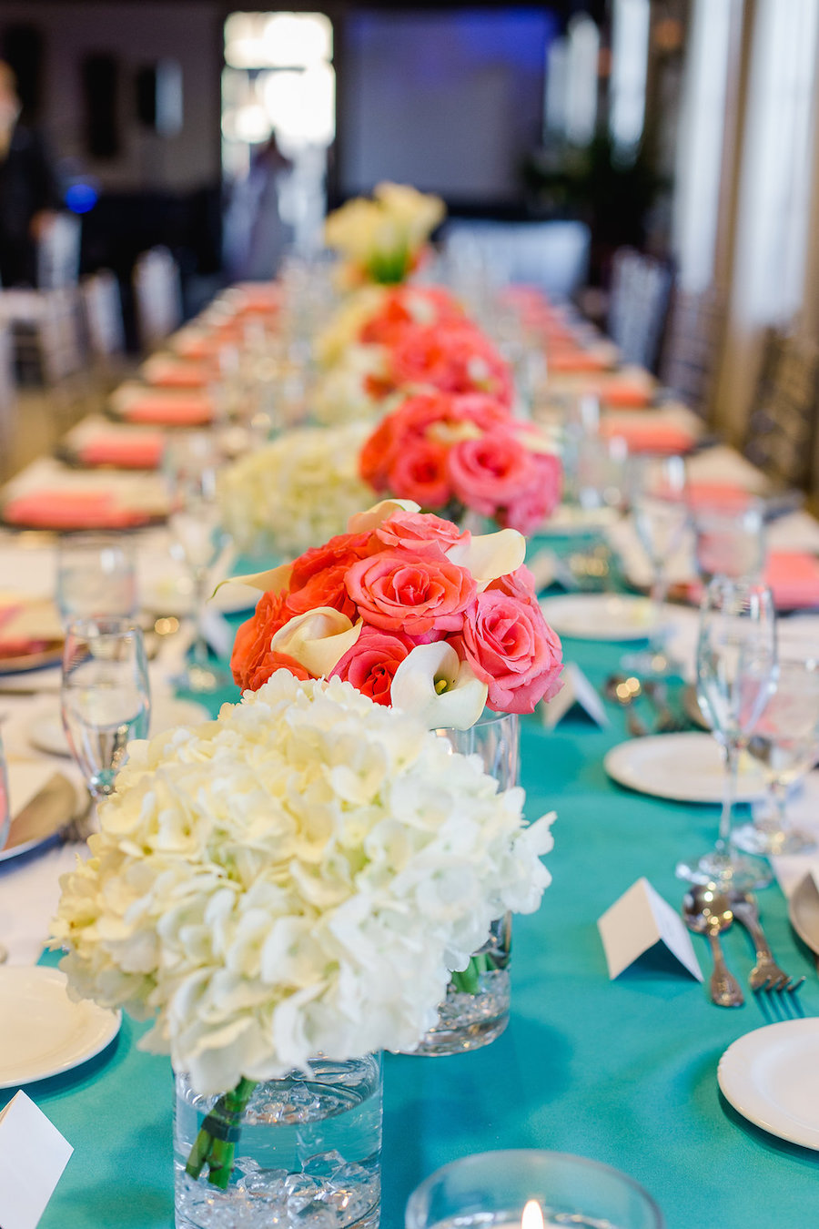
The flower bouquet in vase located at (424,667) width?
Best guess: 18 centimetres.
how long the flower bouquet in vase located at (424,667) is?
Somewhere around 30 centimetres.
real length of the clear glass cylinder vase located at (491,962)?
It measures roughly 20 centimetres.
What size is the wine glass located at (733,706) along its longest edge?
Roughly 21 centimetres.
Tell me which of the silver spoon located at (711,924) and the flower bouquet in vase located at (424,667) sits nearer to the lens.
Pretty sure it's the flower bouquet in vase.
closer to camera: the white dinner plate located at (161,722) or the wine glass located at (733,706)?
It's the wine glass.
